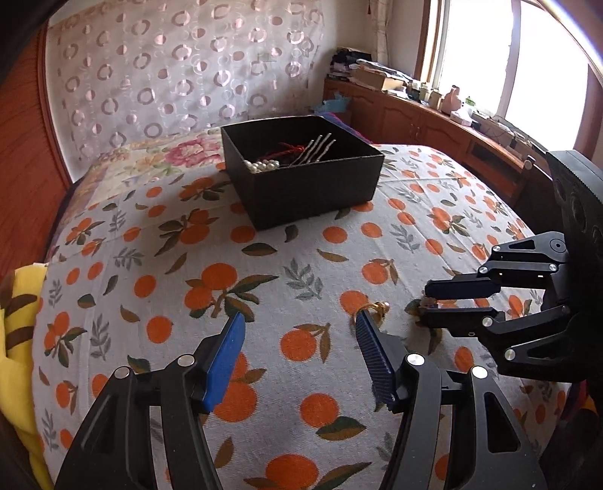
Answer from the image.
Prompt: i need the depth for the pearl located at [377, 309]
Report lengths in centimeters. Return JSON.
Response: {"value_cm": 14.9}

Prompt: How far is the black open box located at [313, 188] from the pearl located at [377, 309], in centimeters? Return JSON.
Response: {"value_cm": 10.6}

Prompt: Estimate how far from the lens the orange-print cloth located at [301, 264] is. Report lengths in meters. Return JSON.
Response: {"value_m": 0.175}

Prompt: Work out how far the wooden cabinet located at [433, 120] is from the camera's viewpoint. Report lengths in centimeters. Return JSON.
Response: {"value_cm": 107.3}

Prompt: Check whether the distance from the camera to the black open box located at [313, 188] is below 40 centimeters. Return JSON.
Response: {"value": true}

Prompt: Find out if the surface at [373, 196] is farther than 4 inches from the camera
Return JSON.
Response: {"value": true}

